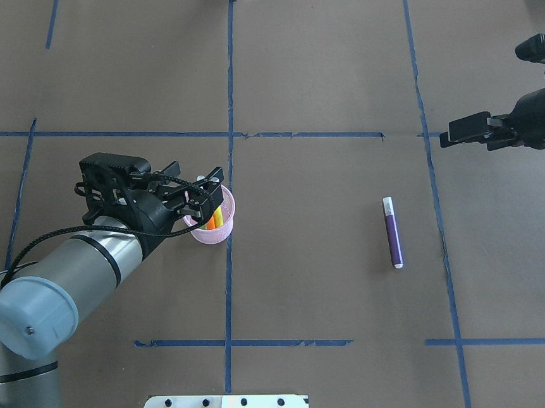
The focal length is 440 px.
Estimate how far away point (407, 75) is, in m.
0.952
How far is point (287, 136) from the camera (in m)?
0.898
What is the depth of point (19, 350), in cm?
43.3
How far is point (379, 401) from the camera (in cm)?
72.9
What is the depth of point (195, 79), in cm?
94.3
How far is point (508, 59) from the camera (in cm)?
97.0
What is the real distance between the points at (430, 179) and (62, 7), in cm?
87.8
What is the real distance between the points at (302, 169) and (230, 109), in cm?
19.8
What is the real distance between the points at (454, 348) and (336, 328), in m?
0.204
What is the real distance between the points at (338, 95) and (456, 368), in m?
0.556
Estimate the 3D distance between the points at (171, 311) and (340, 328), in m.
0.297
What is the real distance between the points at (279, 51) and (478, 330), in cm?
67.2
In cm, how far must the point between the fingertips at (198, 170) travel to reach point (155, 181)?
7.7
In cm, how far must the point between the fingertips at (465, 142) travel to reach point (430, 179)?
18.9
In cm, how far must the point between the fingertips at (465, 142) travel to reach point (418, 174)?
19.0
